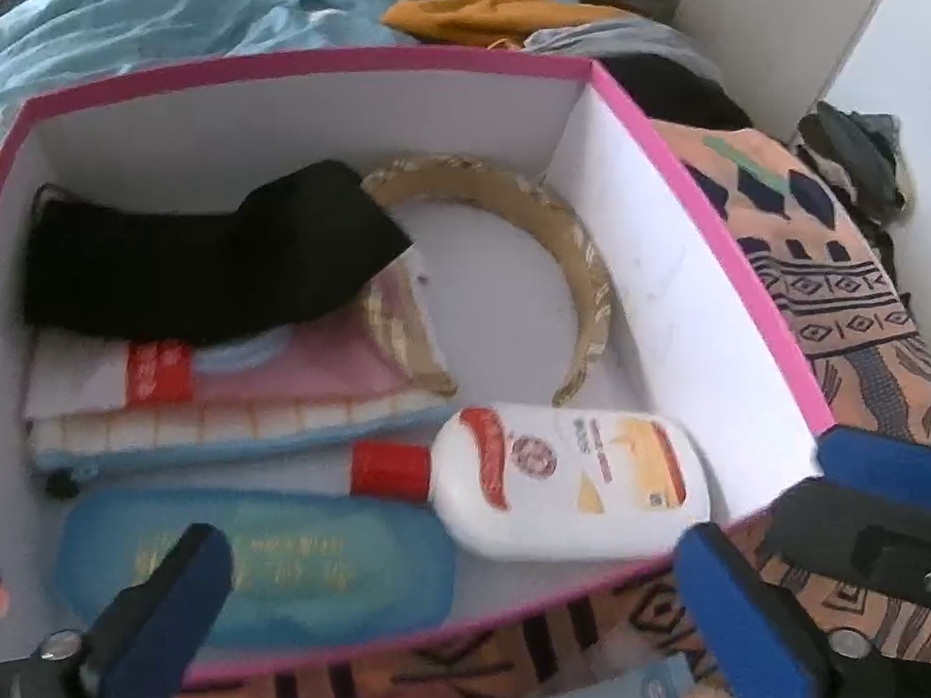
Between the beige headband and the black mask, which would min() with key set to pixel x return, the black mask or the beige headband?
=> the black mask
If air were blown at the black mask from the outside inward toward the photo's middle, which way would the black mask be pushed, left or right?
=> right
